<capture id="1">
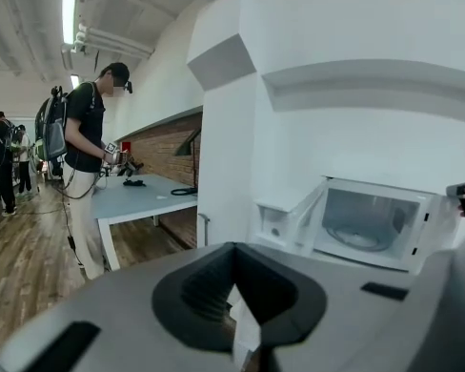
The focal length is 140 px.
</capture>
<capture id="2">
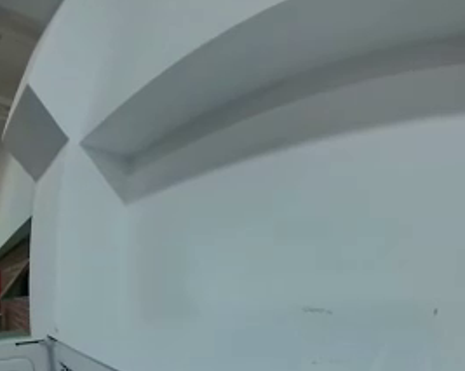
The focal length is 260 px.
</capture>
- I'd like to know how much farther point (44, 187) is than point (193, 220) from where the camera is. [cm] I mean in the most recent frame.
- 24.2 centimeters
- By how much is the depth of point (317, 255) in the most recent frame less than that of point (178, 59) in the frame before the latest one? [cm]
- 71.2 centimeters
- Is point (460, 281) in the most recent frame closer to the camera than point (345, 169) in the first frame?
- yes
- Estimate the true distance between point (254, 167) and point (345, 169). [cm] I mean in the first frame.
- 43.0 centimeters
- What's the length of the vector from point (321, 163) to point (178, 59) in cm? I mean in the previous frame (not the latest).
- 161.7 centimeters
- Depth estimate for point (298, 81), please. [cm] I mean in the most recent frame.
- 52.7 centimeters
